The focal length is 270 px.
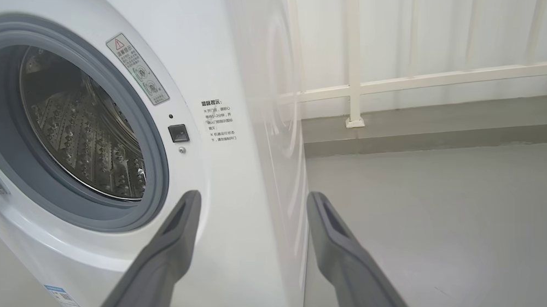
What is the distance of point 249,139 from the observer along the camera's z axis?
10.83 inches

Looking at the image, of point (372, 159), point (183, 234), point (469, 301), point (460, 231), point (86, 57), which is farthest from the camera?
point (372, 159)

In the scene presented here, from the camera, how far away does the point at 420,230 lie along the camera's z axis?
700mm

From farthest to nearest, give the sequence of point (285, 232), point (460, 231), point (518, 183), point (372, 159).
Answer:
point (372, 159)
point (518, 183)
point (460, 231)
point (285, 232)

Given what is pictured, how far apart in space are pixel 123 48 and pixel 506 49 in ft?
3.85

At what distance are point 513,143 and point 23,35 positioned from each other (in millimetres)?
1292

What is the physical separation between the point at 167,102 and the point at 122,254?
32.2cm

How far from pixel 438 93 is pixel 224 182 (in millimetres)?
1095

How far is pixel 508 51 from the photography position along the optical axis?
93.8cm

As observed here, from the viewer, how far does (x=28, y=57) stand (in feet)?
1.21

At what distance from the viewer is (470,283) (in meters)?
0.56

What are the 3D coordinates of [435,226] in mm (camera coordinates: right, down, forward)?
(401, 184, 702)

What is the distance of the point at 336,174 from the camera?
971mm

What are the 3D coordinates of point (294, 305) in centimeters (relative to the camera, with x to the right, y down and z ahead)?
(3.4, 25.1, 44.3)

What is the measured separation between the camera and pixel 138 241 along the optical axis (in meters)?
0.42

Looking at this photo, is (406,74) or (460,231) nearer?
(460,231)

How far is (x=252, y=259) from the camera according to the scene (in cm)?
36.7

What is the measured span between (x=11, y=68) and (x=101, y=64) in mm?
215

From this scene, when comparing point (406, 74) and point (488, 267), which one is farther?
point (406, 74)

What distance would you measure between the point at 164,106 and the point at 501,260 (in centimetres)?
72.8

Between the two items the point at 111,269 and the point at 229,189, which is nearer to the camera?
the point at 229,189

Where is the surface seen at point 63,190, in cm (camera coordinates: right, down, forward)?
(-37.5, 6.8, 43.6)

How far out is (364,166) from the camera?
0.98 m
